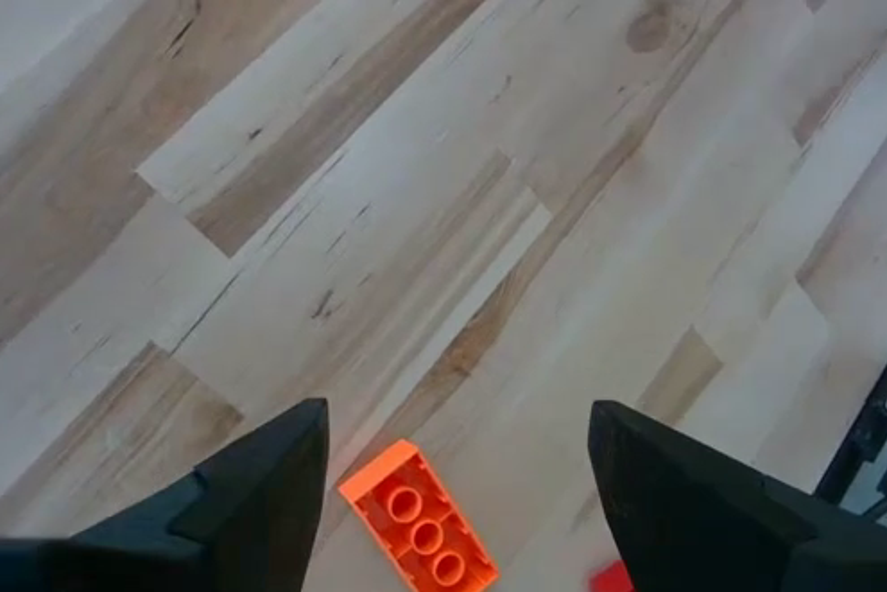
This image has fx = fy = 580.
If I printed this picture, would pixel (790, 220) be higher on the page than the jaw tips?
Yes.
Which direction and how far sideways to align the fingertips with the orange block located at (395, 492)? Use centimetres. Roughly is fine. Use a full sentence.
Compared with the fingertips, the orange block sits off to the side by 2cm left.
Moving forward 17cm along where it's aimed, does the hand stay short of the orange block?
No.
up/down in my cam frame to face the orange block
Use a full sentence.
Going by the hand-eye camera, the hand must shift toward the orange block down.
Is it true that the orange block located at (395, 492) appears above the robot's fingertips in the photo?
No.
